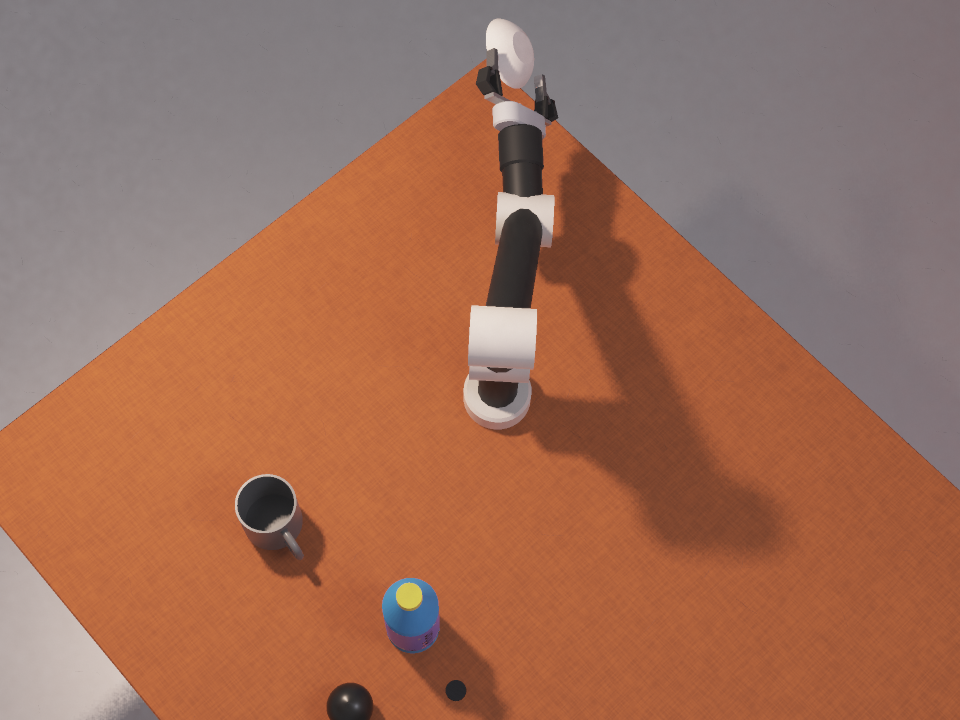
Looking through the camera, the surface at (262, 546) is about 1.81 metres away.
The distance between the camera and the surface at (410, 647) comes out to 1.74 metres.
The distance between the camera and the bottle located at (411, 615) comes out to 1.65 metres.
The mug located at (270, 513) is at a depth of 1.83 metres.
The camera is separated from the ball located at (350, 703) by 1.69 metres.
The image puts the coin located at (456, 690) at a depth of 1.75 metres.
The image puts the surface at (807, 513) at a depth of 1.85 metres.
